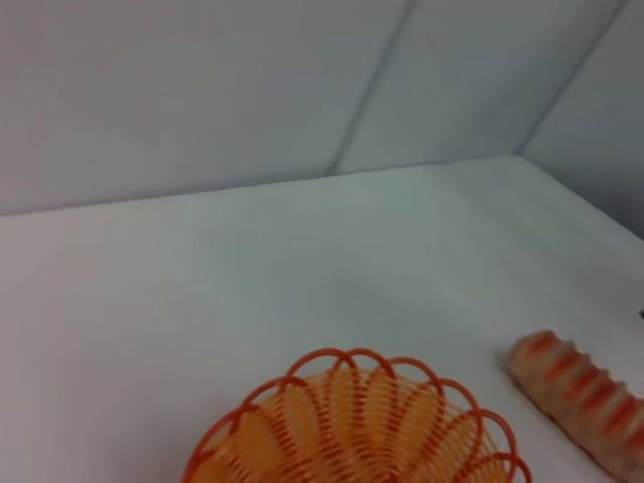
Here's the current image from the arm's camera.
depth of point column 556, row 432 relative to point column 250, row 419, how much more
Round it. 14 centimeters
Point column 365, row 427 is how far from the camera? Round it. 32 centimeters
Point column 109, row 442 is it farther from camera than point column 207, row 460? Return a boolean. true
